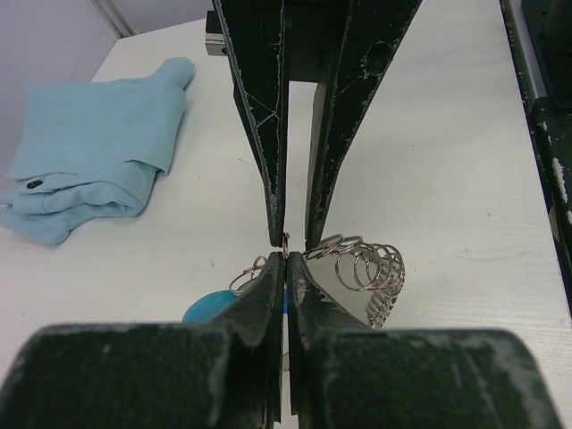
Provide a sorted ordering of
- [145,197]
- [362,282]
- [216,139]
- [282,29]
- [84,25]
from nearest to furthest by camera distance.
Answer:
1. [282,29]
2. [362,282]
3. [145,197]
4. [216,139]
5. [84,25]

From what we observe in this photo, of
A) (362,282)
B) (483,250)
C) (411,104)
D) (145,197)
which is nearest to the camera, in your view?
(362,282)

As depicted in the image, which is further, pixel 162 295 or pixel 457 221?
pixel 162 295

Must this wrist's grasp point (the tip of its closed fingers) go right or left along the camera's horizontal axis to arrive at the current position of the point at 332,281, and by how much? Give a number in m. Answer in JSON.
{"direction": "right", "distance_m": 0.021}

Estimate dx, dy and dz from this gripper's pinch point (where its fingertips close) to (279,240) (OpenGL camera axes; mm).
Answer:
(-3, 8, 5)

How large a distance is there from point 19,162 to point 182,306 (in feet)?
1.129

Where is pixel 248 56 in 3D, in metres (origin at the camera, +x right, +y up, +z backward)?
(-0.013, 0.046, -0.103)

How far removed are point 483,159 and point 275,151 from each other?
0.929 ft

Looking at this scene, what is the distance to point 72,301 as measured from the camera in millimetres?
392

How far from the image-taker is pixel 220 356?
32 millimetres

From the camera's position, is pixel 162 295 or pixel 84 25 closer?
pixel 162 295

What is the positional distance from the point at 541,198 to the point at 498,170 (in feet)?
0.143

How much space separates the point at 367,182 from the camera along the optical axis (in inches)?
14.02

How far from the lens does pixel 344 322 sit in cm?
7.7

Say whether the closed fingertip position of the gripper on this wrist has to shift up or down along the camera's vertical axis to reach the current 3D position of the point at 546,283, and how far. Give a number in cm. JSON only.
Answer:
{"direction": "down", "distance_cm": 3.4}

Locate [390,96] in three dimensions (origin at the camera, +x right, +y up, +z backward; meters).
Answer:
(0.116, 0.139, -0.411)

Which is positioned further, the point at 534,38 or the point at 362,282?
the point at 534,38

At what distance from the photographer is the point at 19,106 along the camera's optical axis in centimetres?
56.9

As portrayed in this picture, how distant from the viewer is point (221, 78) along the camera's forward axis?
1.766 ft

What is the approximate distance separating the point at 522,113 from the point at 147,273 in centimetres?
42.4

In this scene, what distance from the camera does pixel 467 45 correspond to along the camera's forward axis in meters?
0.417

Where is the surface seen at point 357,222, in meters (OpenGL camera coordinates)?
(0.064, -0.008, -0.336)

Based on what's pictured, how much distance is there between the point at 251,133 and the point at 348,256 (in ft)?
0.238

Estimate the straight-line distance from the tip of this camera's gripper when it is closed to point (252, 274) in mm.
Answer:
198

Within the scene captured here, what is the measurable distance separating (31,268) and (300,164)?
0.368 metres

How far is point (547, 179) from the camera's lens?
0.304 m

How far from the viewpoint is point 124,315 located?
1.183ft
